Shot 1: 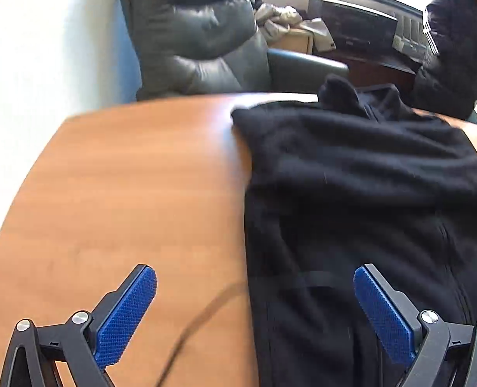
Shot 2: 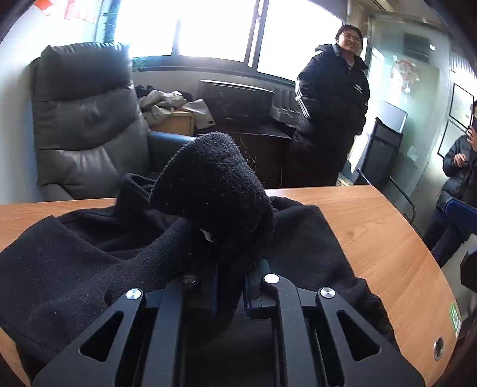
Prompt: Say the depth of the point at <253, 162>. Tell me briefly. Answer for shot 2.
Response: Its depth is about 52.3 inches.

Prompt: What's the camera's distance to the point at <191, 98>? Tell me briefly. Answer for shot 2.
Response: 42.4 inches, roughly.

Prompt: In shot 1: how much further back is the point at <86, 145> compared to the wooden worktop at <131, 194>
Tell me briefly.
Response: Looks like 3.4 inches.

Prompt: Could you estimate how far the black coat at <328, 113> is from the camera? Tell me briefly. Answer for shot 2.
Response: The black coat at <328, 113> sits about 36.9 inches away.

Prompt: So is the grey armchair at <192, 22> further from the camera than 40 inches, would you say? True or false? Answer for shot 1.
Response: False.

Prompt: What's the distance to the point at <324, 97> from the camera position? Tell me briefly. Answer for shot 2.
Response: I'd say 35.9 inches.

